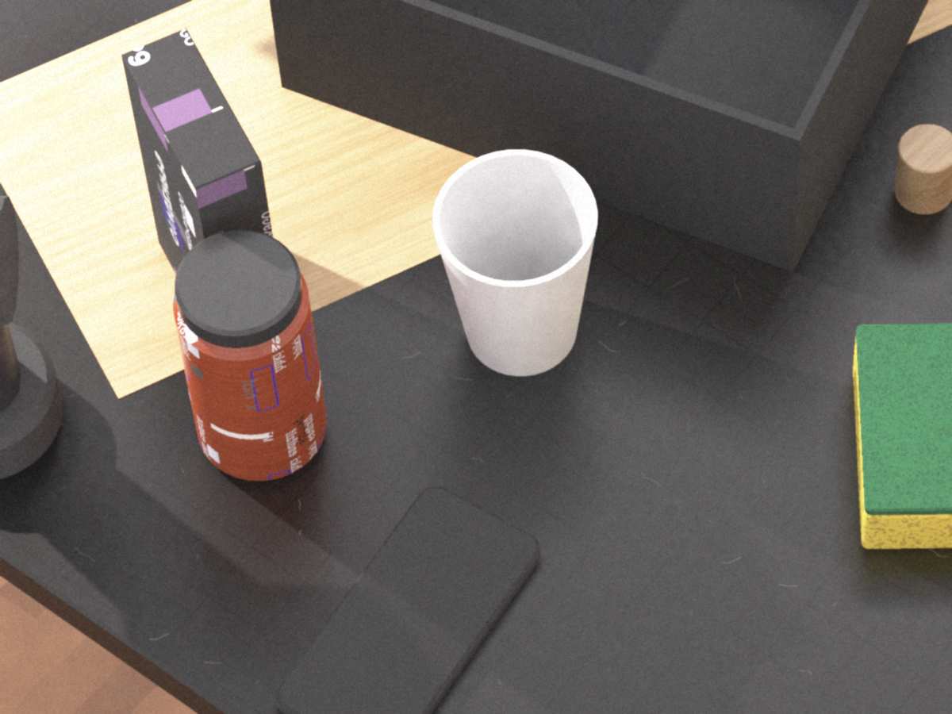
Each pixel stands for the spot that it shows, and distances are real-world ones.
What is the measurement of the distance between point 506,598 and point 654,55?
0.344 m

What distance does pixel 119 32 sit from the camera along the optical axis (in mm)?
2143

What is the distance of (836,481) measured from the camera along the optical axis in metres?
1.976

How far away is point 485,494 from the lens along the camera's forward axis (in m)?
1.980

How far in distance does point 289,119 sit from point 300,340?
241mm

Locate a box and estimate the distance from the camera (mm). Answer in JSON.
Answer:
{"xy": [192, 148], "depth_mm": 1892}

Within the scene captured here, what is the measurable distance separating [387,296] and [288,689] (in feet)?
0.780

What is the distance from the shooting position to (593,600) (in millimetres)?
1946

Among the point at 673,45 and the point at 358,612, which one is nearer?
the point at 358,612

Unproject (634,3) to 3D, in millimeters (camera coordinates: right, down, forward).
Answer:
(87, -193, 2135)

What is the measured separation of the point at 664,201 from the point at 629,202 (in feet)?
0.078

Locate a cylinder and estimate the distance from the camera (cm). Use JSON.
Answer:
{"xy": [924, 169], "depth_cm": 202.6}

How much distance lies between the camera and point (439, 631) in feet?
6.336

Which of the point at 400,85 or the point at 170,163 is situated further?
the point at 400,85

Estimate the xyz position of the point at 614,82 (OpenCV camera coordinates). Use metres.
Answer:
(0.070, -0.139, 1.972)

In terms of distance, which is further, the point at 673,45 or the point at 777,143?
the point at 673,45

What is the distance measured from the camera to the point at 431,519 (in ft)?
6.446

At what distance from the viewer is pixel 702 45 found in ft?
6.949

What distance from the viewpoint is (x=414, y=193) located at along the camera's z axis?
2.079 m
